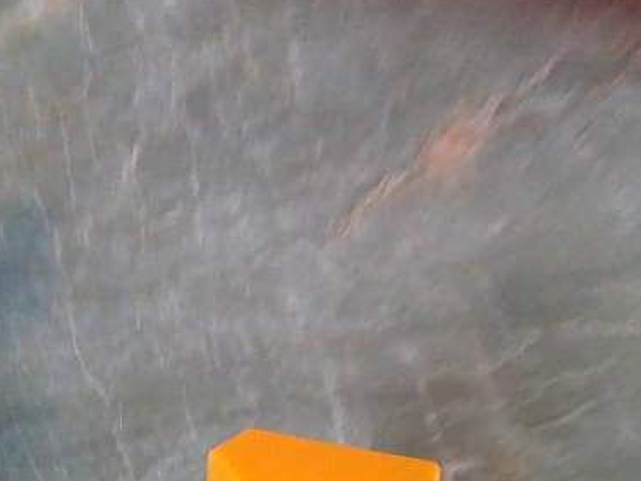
Q1. What's the difference between how far the spot at (52, 18) is and how far the spot at (437, 371) is from the camera?
A1. 0.040 m

Q2. For the log: distance between the spot at (52, 18) and the spot at (437, 371)?
A2. 0.140 m

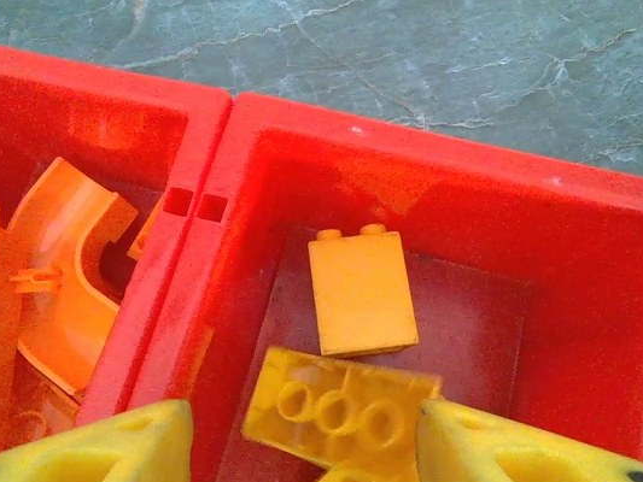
Q3. What's the difference between how far the spot at (266, 425) is and how far the spot at (620, 450) is from the camera?
A3. 0.038 m

Q4. For the log: distance between the spot at (620, 450) and the spot at (421, 175)?
A4. 0.080 m

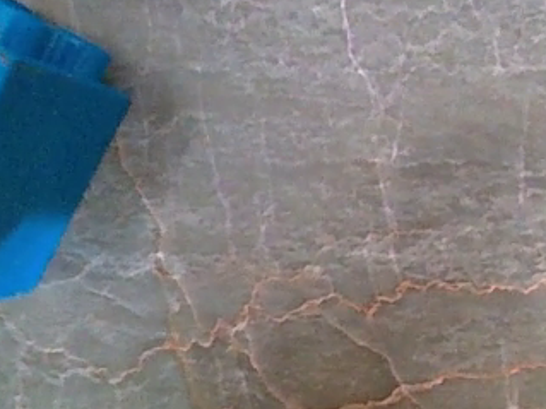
Q5. For the log: distance between the spot at (454, 192) and the spot at (86, 59)?
A5. 0.059 m

